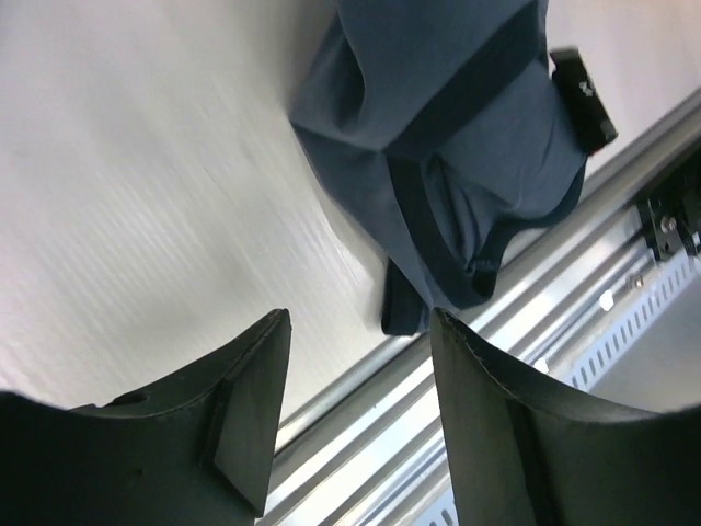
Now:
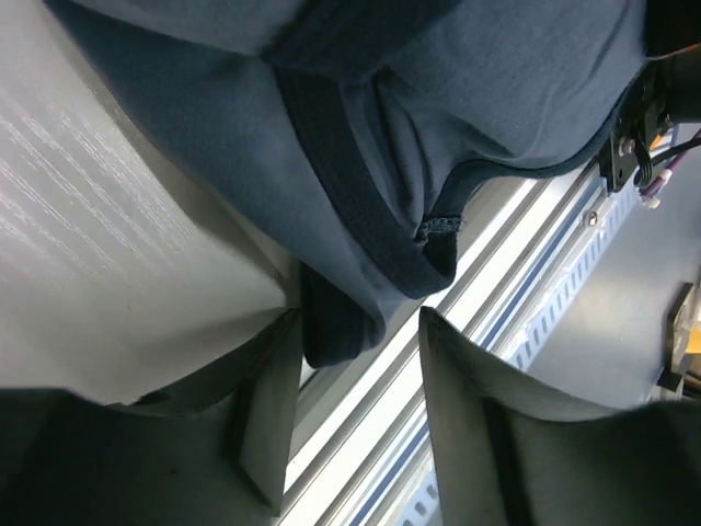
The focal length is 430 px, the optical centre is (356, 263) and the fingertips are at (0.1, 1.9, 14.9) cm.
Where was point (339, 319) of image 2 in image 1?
[407, 303]
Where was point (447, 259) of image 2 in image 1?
[488, 287]
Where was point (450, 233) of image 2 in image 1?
[492, 272]
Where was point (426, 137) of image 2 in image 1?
[473, 202]
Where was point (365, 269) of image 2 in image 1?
[427, 279]
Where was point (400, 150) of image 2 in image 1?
[457, 210]
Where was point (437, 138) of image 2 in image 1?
[479, 203]
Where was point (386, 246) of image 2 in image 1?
[441, 268]
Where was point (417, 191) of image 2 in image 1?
[467, 237]
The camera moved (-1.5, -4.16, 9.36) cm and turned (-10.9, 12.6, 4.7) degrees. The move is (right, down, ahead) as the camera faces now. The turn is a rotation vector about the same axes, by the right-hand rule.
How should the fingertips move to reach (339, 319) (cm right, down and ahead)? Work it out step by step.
In image 1: (407, 303)
Lens distortion: small
Without the rotation = (407, 303) rotated by (10.9, -12.6, -4.7) degrees = (312, 220)
Parallax in y = 220 − 319 = -99 px
Pixels from centre = 220 − 263 = -43 px
Depth = (focal length × move down − pixels from centre × move ahead) ÷ parallax = (430 × (-4.16) − (-43) × 9.36) ÷ (-99) = (-1788.8 − (-402.48)) ÷ (-99) = -1386.32 ÷ (-99) = 14.0 cm
Right of the camera = (x − centre x) × depth ÷ focal length = (339 − 356) × 14.0 ÷ 430 = -0.6 cm
Down from the camera = (y − centre y) × depth ÷ focal length = (319 − 263) × 14.0 ÷ 430 = 1.8 cm
Offset = (right, down, depth) − fingertips = (-0.6, 1.8, 14.0) − (0.1, 1.9, 14.9) = (-0.7, -0.1, -0.9) cm
Between the fingers? yes
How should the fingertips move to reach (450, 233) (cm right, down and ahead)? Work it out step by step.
In image 1: (492, 272)
Lens distortion: small
Without the rotation = (492, 272) rotated by (10.9, -12.6, -4.7) degrees = (391, 184)
Parallax in x = 391 − 450 = -59 px
Pixels from centre = 391 − 356 = 35 px
Depth = (focal length × move right − pixels from centre × move ahead) ÷ parallax = (430 × (-1.5) − 35 × 9.36) ÷ (-59) = (-645 − 327.6) ÷ (-59) = -972.6 ÷ (-59) = 16.5 cm
Right of the camera = (x − centre x) × depth ÷ focal length = (450 − 356) × 16.5 ÷ 430 = 3.6 cm
Down from the camera = (y − centre y) × depth ÷ focal length = (233 − 263) × 16.5 ÷ 430 = -1.2 cm
Offset = (right, down, depth) − fingertips = (3.6, -1.2, 16.5) − (0.1, 1.9, 14.9) = (3.5, -3.1, 1.6) cm
Between the fingers? no
